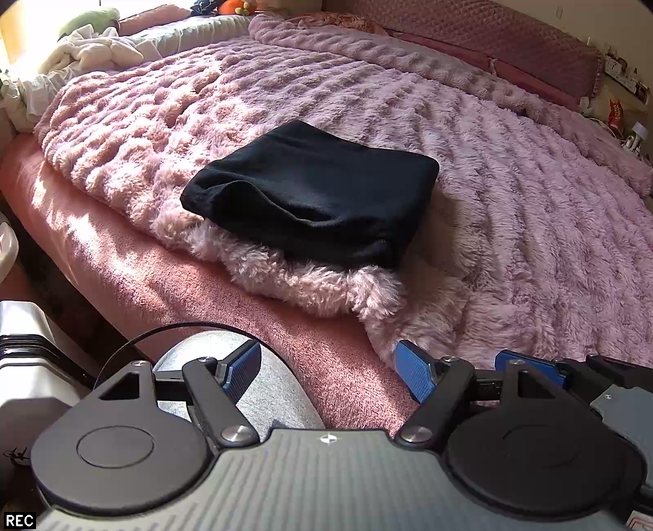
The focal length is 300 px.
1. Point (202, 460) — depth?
Approximately 50 millimeters.
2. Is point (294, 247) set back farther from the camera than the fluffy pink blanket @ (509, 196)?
no
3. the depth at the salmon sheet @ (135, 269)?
Around 266 millimeters.
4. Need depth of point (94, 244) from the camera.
Close to 278 millimeters.
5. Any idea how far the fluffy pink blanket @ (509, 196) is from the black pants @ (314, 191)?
Roughly 295 millimeters in a straight line.
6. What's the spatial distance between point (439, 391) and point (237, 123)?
About 460 millimeters.
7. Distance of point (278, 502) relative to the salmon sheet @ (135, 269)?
Looks like 294 millimeters.
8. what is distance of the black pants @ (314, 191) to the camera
Roughly 295 millimeters from the viewpoint.
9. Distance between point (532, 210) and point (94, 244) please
I get 587 millimeters.
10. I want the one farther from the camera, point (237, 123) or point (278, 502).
That would be point (237, 123).
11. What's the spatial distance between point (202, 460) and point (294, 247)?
The distance is about 216 millimeters.
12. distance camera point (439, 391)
Maybe 79 millimeters.
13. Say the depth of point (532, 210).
375 millimeters or so.
